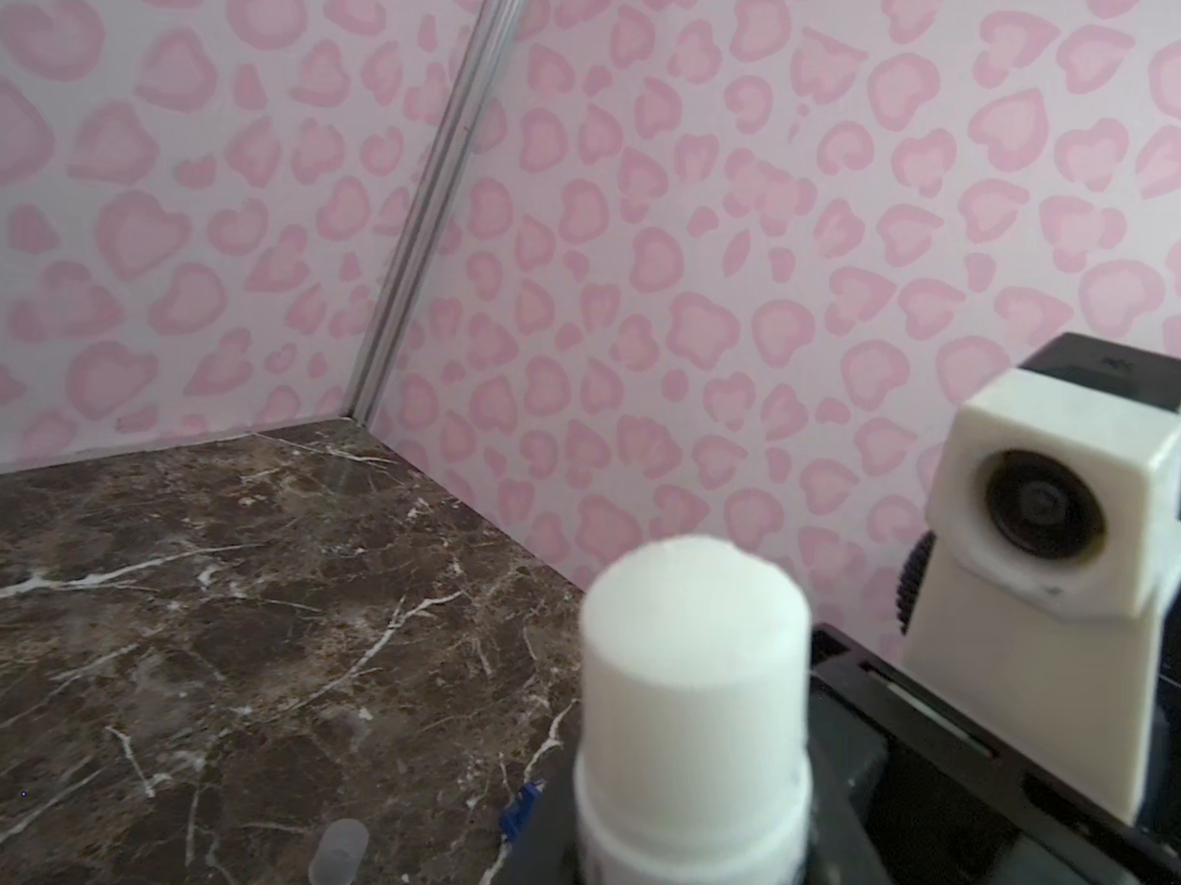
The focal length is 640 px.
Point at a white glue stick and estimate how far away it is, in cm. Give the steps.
Position in the image: (663, 625)
Opposite edges: (579, 751), (806, 751)
Size in pixels = 806 - 579 = 227 px
Actual size ≈ 2.2 cm
Depth = focal length × actual size / size in pixels = 640 × 2.2 / 227 = 6.2 cm
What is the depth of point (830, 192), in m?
0.697
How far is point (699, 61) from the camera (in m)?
0.726
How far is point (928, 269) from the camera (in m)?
0.675
